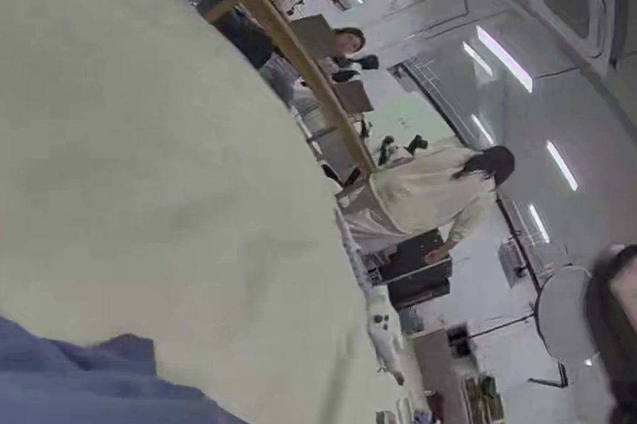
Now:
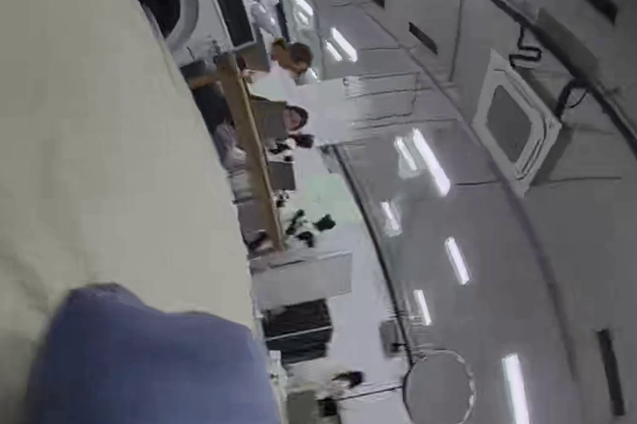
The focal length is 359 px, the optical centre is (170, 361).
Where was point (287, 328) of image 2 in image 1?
[405, 267]
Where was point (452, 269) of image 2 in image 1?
[559, 176]
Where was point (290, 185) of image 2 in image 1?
[366, 106]
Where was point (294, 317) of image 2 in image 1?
[408, 254]
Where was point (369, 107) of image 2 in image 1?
[424, 15]
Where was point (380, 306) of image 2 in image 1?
[495, 228]
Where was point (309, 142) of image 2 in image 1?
[374, 63]
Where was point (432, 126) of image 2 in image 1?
[492, 21]
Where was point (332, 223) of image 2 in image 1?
[424, 143]
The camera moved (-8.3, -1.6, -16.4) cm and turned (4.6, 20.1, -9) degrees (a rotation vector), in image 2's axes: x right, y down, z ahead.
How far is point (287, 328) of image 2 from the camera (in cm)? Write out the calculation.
In image 1: (405, 267)
Lens distortion: too large to triangulate
Estimated depth ≈ 608.2 cm
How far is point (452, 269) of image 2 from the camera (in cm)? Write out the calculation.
In image 1: (559, 176)
Lens distortion: too large to triangulate
Estimated depth ≈ 472.7 cm
